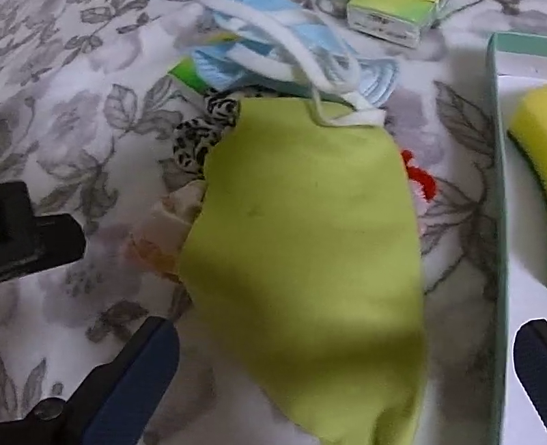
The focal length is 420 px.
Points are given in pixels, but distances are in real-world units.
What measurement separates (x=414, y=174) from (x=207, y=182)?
0.082 metres

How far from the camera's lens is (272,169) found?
0.144 meters

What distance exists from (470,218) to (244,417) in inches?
5.14

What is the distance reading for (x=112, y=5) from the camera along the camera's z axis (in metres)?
0.350

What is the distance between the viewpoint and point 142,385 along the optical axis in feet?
0.306

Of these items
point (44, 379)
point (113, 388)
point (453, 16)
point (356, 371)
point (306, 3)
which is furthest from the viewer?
point (306, 3)

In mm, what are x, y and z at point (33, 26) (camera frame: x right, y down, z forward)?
(-287, -215, 390)

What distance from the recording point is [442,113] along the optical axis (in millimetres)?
201

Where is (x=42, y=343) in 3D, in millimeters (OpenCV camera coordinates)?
(-129, 67, 200)

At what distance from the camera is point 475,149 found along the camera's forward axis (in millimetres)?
187

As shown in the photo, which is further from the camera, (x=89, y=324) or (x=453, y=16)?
(x=453, y=16)

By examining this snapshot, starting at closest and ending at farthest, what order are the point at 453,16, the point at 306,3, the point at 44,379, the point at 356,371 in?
the point at 356,371 → the point at 44,379 → the point at 453,16 → the point at 306,3

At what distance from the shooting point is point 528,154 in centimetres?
17.2

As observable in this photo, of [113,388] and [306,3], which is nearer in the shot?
[113,388]

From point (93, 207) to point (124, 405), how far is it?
171mm

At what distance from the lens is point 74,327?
19.9 cm

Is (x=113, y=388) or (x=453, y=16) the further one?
(x=453, y=16)

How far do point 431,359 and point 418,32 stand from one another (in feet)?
0.583

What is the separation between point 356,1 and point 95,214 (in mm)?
199

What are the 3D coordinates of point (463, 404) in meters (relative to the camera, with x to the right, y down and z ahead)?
(0.071, 0.072, 0.140)

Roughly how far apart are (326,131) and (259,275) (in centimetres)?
5.5

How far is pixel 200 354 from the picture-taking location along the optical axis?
0.580ft

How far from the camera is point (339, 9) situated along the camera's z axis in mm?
257
